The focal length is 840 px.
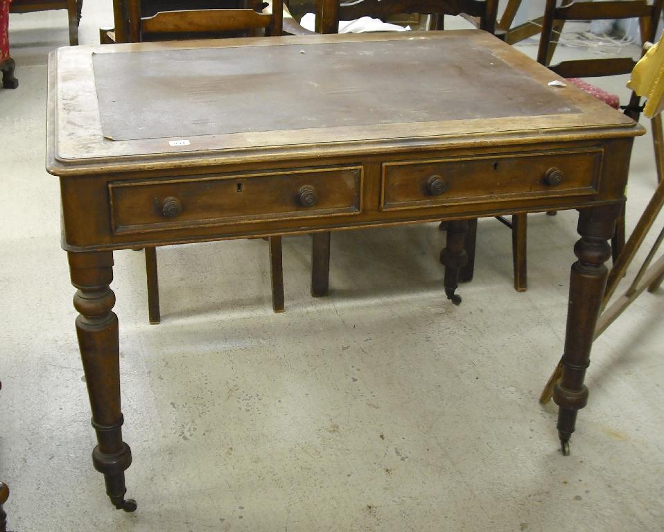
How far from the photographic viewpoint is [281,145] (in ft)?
5.61

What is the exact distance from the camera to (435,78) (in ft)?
7.00

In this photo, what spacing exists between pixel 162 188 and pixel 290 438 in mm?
881

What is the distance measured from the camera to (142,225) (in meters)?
1.70

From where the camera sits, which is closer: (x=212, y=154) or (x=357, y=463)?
(x=212, y=154)

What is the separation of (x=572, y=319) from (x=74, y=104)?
129 centimetres

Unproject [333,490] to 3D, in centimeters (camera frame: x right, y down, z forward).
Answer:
(0, 56, 210)

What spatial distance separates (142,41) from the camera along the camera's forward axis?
2.76m

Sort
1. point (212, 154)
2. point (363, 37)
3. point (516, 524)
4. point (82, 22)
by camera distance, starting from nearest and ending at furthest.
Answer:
1. point (212, 154)
2. point (516, 524)
3. point (363, 37)
4. point (82, 22)

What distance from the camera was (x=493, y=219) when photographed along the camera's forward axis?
3533 mm

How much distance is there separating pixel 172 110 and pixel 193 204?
0.93 ft

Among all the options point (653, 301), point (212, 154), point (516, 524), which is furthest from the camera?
point (653, 301)

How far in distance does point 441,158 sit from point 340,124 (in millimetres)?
229

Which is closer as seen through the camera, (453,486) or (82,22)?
(453,486)

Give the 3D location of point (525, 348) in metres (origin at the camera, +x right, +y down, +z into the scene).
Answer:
(0.61, 0.26, 2.66)

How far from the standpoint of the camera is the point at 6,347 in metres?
2.59

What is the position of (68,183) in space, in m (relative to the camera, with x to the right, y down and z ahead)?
(-0.50, -0.16, 1.62)

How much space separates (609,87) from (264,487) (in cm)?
364

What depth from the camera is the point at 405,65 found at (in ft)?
7.33

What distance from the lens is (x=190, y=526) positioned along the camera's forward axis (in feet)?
6.53

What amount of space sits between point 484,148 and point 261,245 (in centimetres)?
155

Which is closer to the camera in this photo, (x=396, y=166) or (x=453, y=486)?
(x=396, y=166)

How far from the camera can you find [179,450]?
2217mm
